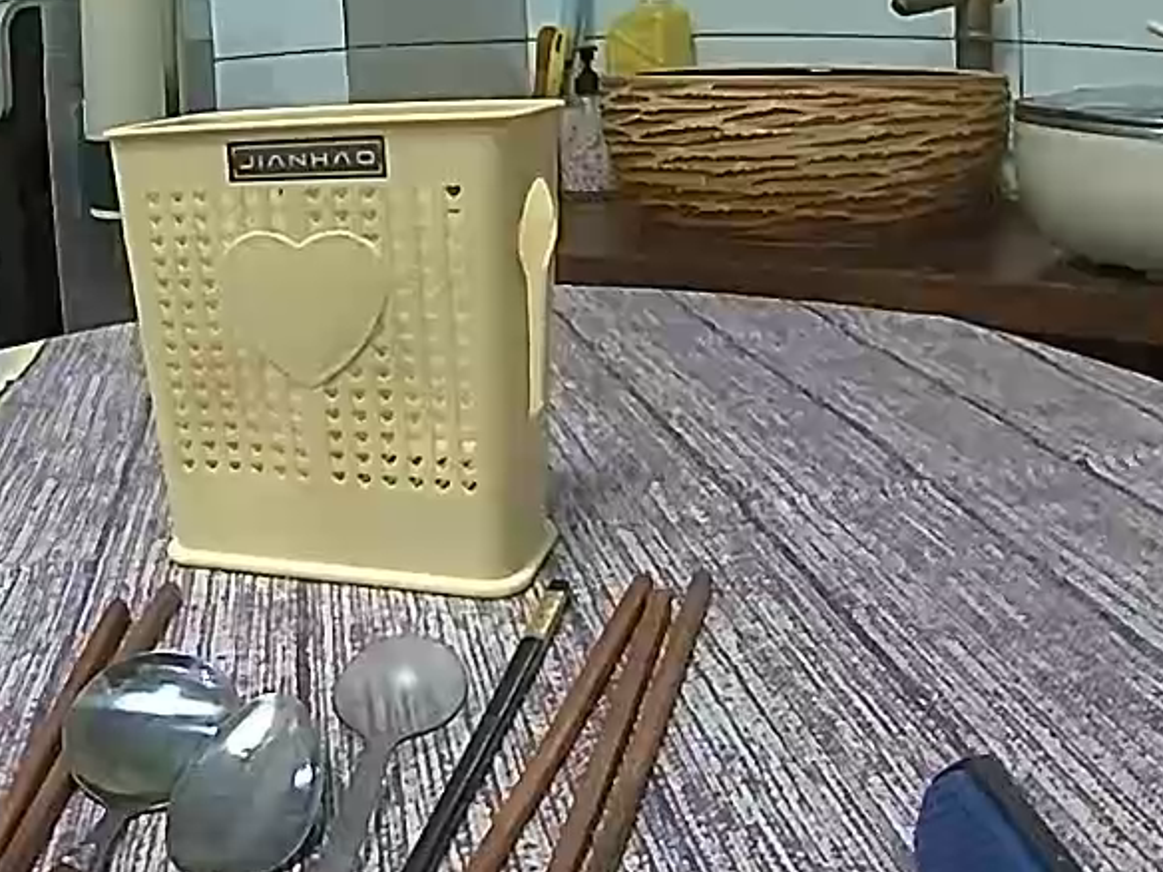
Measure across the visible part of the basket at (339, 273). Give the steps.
Actual size ≈ 13.4 cm
Opposite edges: (142, 349), (544, 349)
Size in the image = 544 - 142 = 402 px
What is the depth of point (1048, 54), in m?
1.140
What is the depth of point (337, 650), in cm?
36.2
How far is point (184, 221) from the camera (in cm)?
38.5
